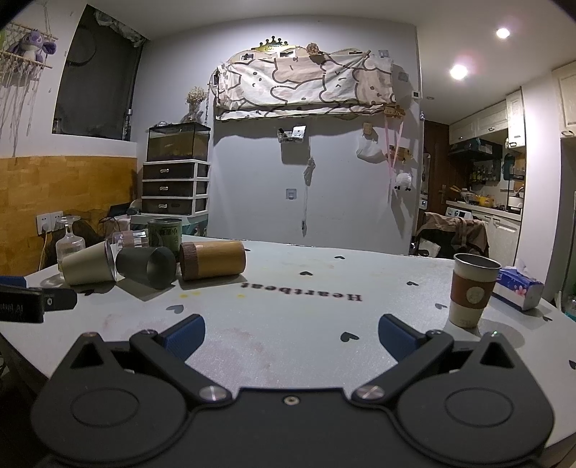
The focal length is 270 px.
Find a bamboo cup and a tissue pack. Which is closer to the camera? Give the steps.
Bamboo cup: at (212, 264), depth ≈ 47.3 cm
Tissue pack: at (518, 291), depth ≈ 37.8 cm
Depths: 37.8 < 47.3
Closer to the camera: tissue pack
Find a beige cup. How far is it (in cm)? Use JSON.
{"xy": [88, 266], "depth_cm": 37.3}
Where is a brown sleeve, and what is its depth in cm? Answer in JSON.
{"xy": [471, 289], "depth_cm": 32.0}
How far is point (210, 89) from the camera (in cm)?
126.9
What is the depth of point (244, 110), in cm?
125.0
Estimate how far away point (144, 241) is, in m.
0.52
